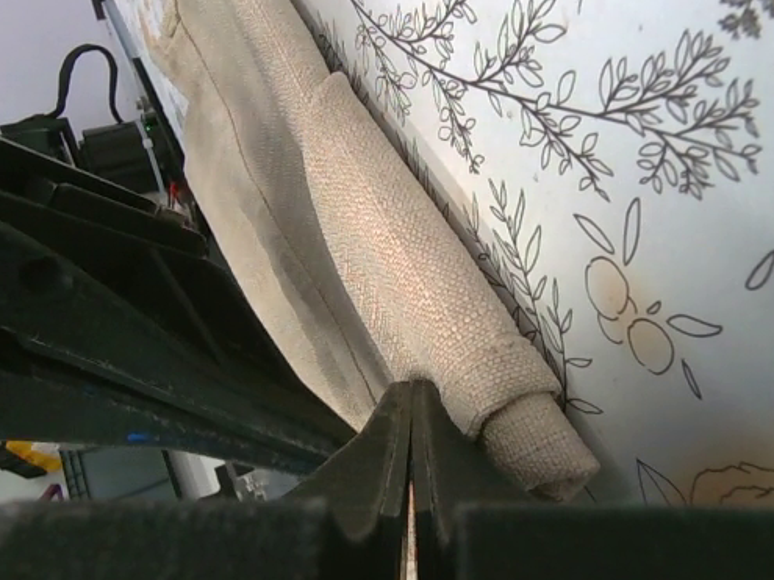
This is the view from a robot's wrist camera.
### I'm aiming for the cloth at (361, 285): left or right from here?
Left.

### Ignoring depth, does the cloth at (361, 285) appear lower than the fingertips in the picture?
No.

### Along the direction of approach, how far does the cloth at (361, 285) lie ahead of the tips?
0.4 inches or so.

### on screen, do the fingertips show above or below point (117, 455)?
The fingertips appear above point (117, 455) in the photo.

